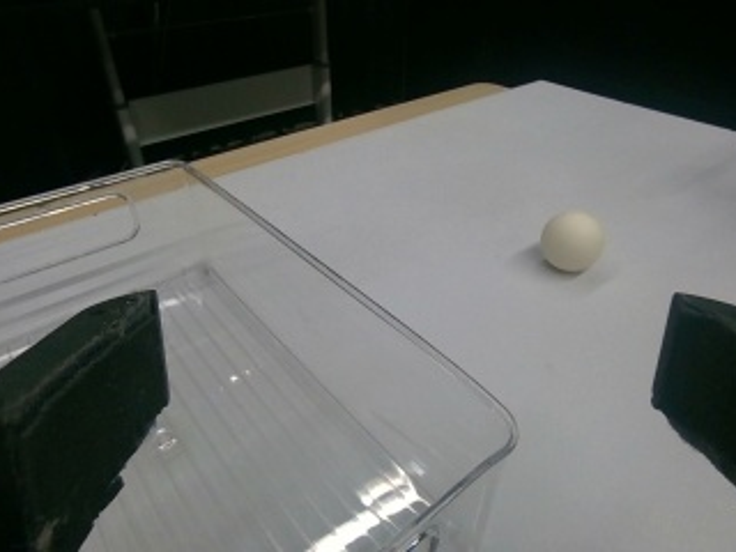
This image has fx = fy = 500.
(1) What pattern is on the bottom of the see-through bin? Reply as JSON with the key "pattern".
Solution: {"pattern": "parallel ridges"}
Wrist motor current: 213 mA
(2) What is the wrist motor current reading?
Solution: The wrist motor current is 213 mA.
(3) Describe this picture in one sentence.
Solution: A clear plastic bin and a small off-white ball sit on a white-topped table, with two dark gripper fingers at the sides of the view.
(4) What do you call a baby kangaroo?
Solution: A joey
(5) Of pixel (226, 102) and the ball @ (571, 242), which is a longer way from the camera?
Solution: pixel (226, 102)
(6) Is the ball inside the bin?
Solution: No, the ball is on the table outside the bin.
